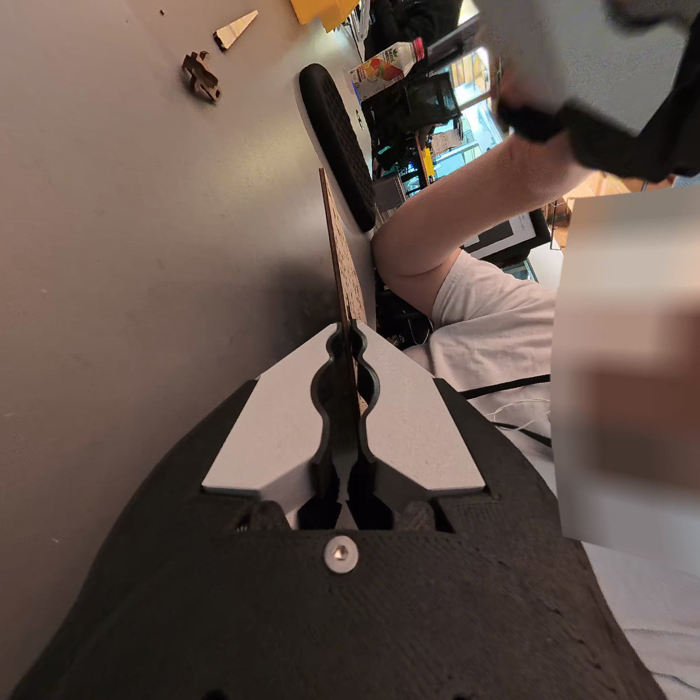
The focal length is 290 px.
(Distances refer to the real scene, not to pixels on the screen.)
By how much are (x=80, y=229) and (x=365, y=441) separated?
10.7 centimetres

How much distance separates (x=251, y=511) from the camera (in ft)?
0.20

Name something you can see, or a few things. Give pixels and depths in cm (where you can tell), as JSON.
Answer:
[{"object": "thin laser-cut wooden sheet", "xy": [342, 261]}, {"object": "carton", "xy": [382, 68], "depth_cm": 70.4}, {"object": "grey table", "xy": [132, 227], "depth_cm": 10.6}]

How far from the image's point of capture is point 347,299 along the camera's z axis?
15.8cm

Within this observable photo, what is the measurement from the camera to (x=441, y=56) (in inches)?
55.76

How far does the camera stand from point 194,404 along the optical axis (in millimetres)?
113

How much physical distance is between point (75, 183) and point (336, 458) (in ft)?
0.61

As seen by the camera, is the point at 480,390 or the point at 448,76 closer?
the point at 480,390

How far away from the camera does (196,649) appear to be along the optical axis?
4.1cm

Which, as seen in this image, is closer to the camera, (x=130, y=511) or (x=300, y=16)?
(x=130, y=511)

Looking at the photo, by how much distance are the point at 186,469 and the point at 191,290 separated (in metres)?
0.08

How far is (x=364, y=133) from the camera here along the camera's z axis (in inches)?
23.39

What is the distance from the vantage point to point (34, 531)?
68 mm

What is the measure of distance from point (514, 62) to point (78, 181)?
145 millimetres

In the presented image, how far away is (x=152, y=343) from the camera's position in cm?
10.4

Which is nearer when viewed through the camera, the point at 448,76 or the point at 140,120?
the point at 140,120

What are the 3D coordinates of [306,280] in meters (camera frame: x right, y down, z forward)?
(-0.033, -0.052, 0.222)

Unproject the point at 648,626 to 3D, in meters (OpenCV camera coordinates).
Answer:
(0.209, 0.193, 0.205)
